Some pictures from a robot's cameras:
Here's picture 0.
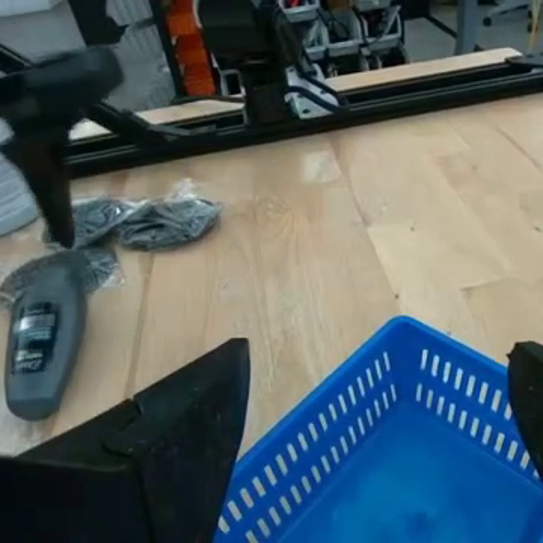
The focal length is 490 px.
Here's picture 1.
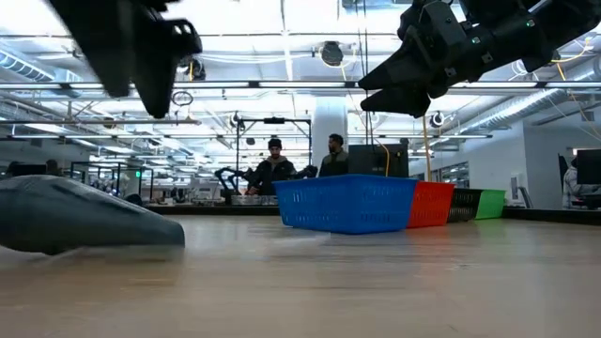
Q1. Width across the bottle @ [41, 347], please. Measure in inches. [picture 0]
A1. 1.8 inches

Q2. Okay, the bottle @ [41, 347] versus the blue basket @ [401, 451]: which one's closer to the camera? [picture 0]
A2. The blue basket

